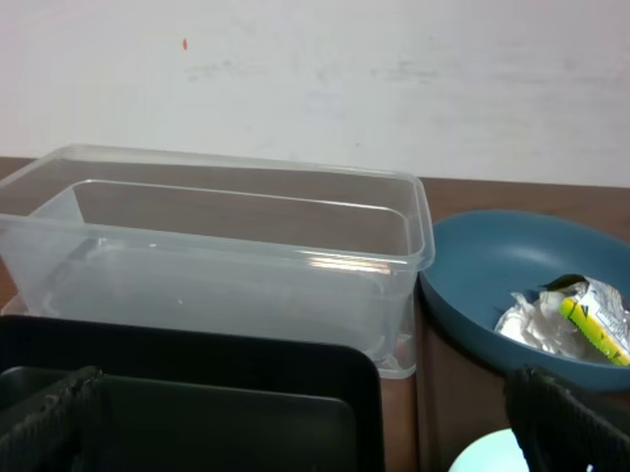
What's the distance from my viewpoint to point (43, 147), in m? 0.628
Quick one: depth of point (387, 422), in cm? 27.3
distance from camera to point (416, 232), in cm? 29.5
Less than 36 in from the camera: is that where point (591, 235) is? Yep.
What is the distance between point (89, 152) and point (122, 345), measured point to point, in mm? 195
